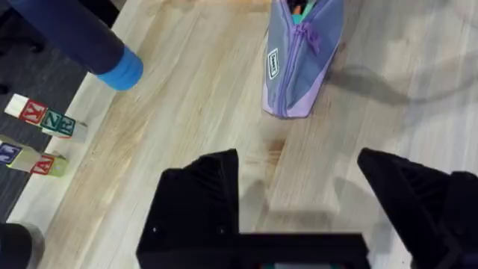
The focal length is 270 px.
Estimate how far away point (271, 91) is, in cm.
37.2
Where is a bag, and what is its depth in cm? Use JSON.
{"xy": [302, 43], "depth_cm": 33.4}
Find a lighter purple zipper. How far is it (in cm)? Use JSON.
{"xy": [299, 29], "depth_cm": 32.9}
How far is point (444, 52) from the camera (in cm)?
37.8
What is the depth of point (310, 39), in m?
0.337
